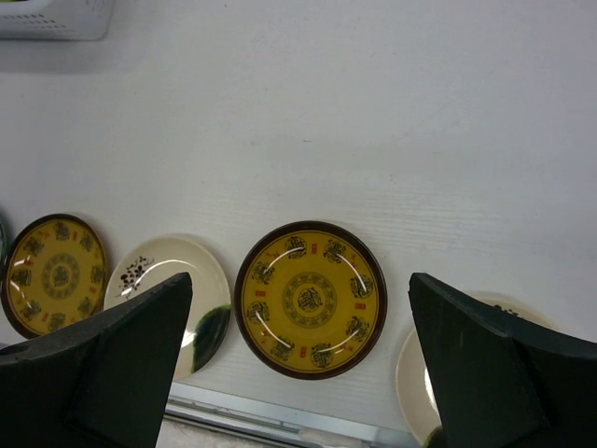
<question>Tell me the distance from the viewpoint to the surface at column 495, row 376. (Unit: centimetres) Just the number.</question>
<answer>8.4</answer>
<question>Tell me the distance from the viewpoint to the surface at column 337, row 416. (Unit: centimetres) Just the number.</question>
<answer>34.8</answer>
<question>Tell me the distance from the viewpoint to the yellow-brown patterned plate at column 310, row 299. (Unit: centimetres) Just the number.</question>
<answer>36.8</answer>
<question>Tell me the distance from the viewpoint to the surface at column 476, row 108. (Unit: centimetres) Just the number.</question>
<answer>36.0</answer>
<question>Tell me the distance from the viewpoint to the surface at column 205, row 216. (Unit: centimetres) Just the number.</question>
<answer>41.0</answer>
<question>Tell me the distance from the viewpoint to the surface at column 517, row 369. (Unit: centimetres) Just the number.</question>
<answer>7.5</answer>
